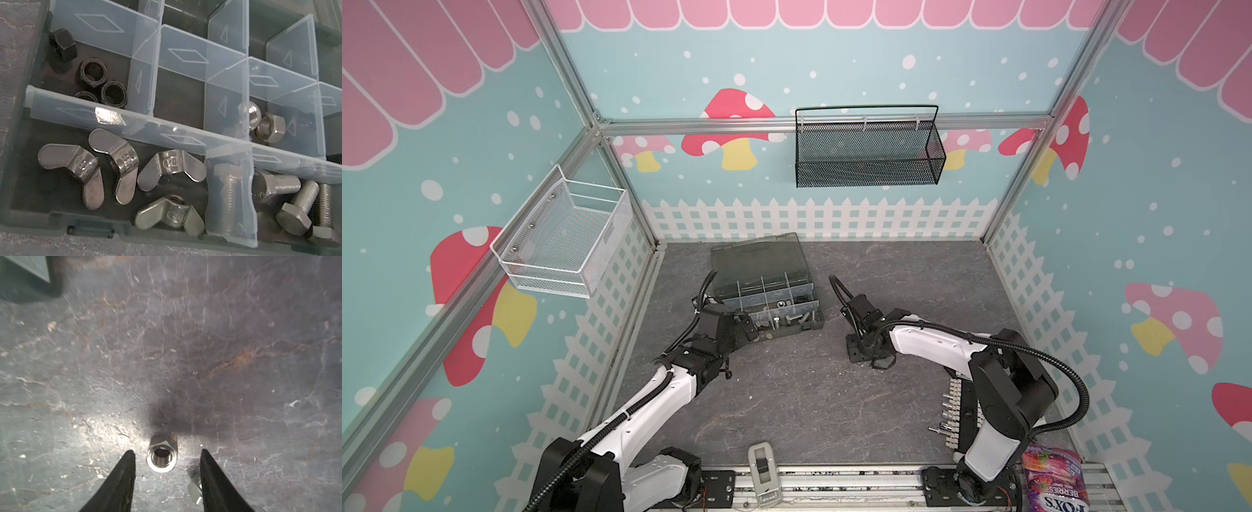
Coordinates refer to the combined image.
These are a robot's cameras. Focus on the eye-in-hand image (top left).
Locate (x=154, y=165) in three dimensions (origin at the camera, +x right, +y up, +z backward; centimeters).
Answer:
(-1.4, -2.6, -22.3)

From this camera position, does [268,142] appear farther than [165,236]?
Yes

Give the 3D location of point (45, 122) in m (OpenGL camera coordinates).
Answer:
(-0.088, 0.003, -0.196)

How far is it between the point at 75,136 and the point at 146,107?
5.8 cm

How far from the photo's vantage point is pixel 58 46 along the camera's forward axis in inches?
7.74

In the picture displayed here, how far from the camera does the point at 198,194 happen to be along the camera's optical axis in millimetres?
240

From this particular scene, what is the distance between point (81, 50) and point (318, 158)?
0.651ft

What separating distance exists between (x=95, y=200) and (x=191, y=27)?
174mm

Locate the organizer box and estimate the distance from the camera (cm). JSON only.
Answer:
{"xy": [0, 203], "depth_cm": 14.2}

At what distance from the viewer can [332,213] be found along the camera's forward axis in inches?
11.92

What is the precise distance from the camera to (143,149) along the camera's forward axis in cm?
22.5

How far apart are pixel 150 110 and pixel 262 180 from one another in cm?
12.4

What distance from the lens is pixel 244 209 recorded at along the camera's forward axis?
0.20m

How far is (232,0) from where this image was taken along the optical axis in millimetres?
258

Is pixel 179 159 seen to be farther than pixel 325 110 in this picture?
No

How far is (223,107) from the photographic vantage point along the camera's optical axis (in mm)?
241

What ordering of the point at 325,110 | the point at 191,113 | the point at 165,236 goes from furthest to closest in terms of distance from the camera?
the point at 325,110
the point at 191,113
the point at 165,236

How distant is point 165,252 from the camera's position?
226 millimetres
